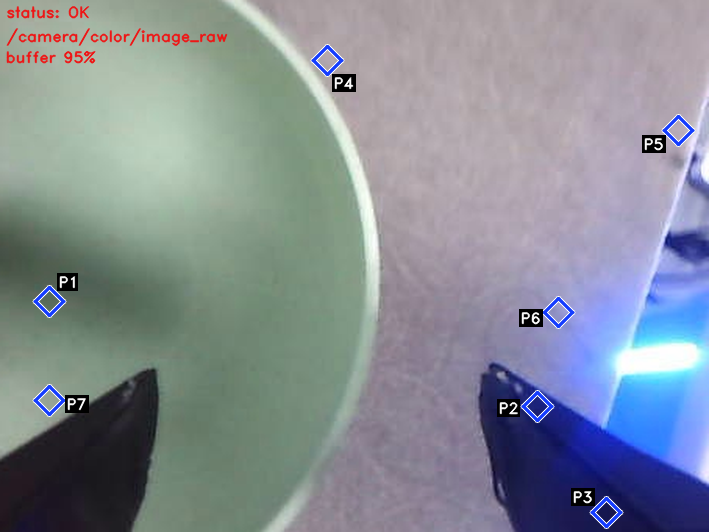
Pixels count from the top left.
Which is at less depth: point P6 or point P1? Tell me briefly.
Depth-wise, of point P6 and point P1, the nearer is point P1.
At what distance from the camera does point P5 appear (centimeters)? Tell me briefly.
The z-distance from the camera to point P5 is 27.7 cm.
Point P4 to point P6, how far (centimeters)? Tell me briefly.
Taking depth into account, point P4 and point P6 are 12.4 cm apart.
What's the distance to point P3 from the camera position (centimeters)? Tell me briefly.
The depth of point P3 is 7.6 cm.
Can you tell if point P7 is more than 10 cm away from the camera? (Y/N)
Y
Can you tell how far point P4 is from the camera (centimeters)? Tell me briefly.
The range from the camera to point P4 is 25.0 cm.
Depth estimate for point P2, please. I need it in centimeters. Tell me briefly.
The distance between the lens and point P2 is 9.5 cm.
